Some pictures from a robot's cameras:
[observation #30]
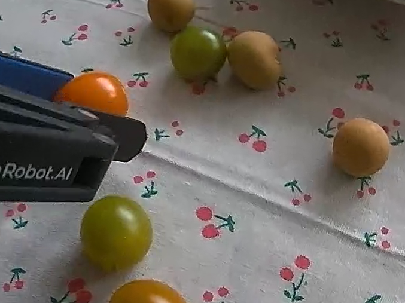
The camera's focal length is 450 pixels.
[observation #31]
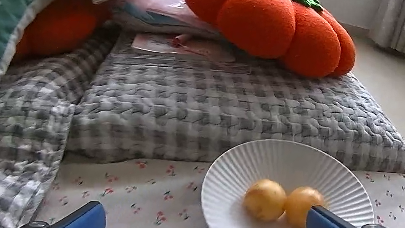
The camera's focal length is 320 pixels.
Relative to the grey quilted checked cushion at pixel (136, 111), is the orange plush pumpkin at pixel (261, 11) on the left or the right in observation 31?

right

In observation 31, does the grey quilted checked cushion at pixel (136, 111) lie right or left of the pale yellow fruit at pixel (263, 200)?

left

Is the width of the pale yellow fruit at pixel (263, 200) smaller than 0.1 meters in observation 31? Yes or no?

yes

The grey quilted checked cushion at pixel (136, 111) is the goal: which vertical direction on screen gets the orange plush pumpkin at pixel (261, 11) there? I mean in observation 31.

down

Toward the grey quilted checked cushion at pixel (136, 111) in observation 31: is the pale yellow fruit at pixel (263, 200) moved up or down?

up

